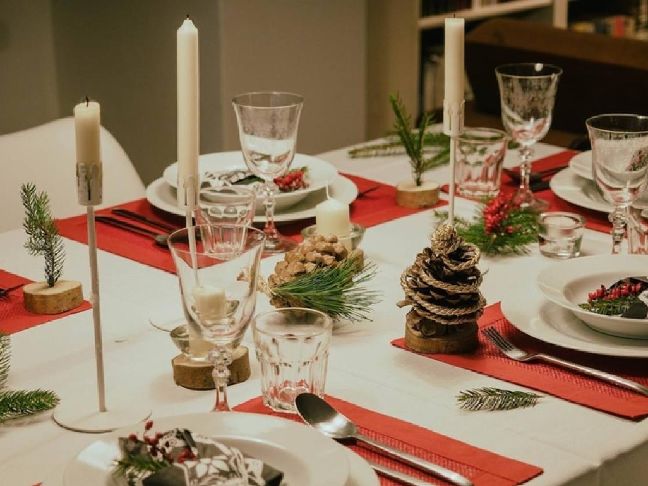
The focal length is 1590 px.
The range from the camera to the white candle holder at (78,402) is 57.9 in.
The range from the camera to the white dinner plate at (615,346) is 60.8 in.
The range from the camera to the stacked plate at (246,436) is 51.9 in.
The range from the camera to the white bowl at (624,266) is 68.0 in.
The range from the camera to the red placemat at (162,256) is 74.0 in.
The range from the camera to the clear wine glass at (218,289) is 54.5 in.
